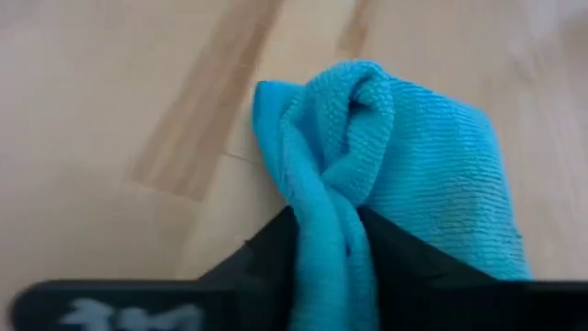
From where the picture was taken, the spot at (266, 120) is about 4 in away.
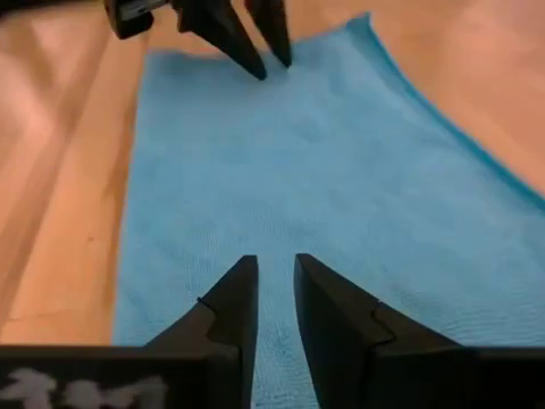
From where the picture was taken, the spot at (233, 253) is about 7 in away.
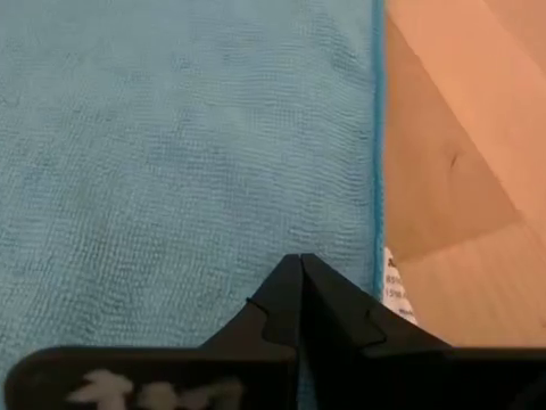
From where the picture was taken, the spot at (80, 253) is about 4 in away.
